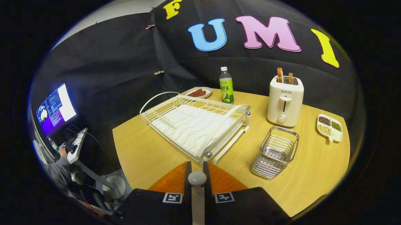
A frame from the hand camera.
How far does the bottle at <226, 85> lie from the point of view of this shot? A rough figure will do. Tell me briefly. Estimated at 49 cm.
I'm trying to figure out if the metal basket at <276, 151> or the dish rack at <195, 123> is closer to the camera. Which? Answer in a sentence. It looks like the metal basket is nearer.
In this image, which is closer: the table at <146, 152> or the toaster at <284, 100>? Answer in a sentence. The toaster is in front.
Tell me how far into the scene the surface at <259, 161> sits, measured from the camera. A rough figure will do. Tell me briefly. Close to 19 cm.
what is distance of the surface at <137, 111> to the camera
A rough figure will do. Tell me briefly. About 97 cm.
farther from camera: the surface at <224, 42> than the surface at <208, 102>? yes
